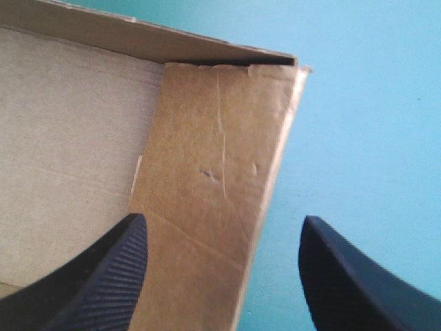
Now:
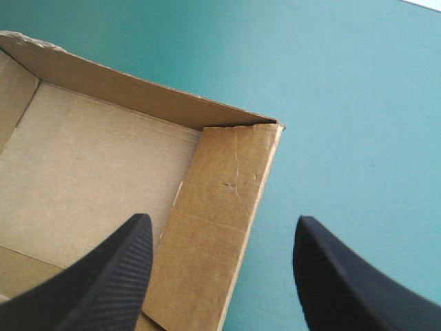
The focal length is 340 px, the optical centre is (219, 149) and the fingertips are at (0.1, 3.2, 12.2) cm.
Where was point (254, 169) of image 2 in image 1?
[253, 154]
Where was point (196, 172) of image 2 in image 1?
[159, 143]
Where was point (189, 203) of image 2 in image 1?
[152, 195]
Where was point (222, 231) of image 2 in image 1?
[205, 256]
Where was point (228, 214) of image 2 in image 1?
[213, 228]
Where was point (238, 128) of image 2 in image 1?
[220, 69]
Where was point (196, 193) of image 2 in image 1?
[161, 179]
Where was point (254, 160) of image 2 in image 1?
[253, 136]
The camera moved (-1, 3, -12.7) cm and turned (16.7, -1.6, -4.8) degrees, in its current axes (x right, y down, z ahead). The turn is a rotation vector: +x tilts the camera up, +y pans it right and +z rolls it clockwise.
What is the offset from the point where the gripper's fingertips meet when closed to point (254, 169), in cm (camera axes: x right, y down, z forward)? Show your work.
In image 1: (253, 154)
Lens distortion: small
Corrected for the turn = (253, 154) rotated by (-16.7, 1.6, 4.8) degrees = (260, 260)
Shift in y = 260 - 169 = 91 px
Pixels from centre = 260 - 149 = 111 px
Depth = (focal length * move down - pixels from centre * move ahead) / shift = (340 * 3 - 111 * (-12.7)) / 91 = (1020 - (-1409.7)) / 91 = 2429.7 / 91 = 26.7 cm
Right of the camera = (x - centre x) * depth / focal length = (254 - 219) * 26.7 / 340 = 2.7 cm
Down from the camera = (y - centre y) * depth / focal length = (169 - 149) * 26.7 / 340 = 1.6 cm
Offset = (right, down, depth) - fingertips = (2.7, 1.6, 26.7) - (0.1, 3.2, 12.2) = (2.6, -1.6, 14.5) cm
Is that point where the fingertips would close? no
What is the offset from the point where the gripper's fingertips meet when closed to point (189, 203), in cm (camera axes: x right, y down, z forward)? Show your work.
In image 1: (152, 195)
Lens distortion: small
Corrected for the turn = (152, 195) rotated by (-16.7, 1.6, 4.8) degrees = (148, 296)
Shift in y = 296 - 203 = 93 px
Pixels from centre = 296 - 149 = 147 px
Depth = (focal length * move down - pixels from centre * move ahead) / shift = (340 * 3 - 147 * (-12.7)) / 93 = (1020 - (-1866.9)) / 93 = 2886.9 / 93 = 31.0 cm
Right of the camera = (x - centre x) * depth / focal length = (189 - 219) * 31.0 / 340 = -2.7 cm
Down from the camera = (y - centre y) * depth / focal length = (203 - 149) * 31.0 / 340 = 4.9 cm
Offset = (right, down, depth) - fingertips = (-2.7, 4.9, 31.0) - (0.1, 3.2, 12.2) = (-2.8, 1.7, 18.8) cm
Is that point where the fingertips would close? no
